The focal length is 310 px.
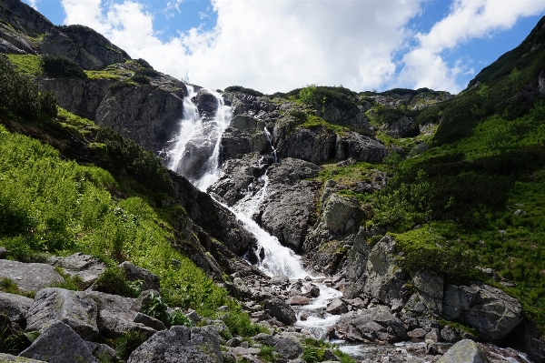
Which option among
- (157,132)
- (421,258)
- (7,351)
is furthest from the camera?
(157,132)

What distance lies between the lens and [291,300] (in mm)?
28719

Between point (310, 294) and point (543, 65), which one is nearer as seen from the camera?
point (310, 294)

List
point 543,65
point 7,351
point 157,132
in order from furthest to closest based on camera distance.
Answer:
point 157,132 > point 543,65 > point 7,351

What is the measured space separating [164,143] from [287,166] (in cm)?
3431

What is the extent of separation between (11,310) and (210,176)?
62.2 metres

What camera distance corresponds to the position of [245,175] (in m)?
60.4

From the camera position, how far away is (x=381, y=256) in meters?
29.9

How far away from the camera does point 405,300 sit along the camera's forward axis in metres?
26.0

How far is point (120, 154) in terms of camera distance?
2588 centimetres

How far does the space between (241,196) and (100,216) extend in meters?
43.2

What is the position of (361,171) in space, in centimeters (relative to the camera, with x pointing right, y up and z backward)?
(1660, 185, -5834)

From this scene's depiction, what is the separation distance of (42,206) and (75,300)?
7.27 metres

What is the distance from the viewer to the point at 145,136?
78.1m

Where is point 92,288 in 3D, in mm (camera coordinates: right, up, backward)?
(-4048, -2407, -7062)

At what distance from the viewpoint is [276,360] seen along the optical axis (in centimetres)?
850

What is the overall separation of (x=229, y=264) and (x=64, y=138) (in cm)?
1806

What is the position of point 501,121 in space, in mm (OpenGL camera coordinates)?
(41996, 10977, -57594)

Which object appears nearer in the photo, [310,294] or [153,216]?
[153,216]

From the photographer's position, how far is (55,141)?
2116 cm

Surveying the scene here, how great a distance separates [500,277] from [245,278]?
21.8m

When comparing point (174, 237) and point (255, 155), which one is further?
point (255, 155)

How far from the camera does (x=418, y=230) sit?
31.7 meters
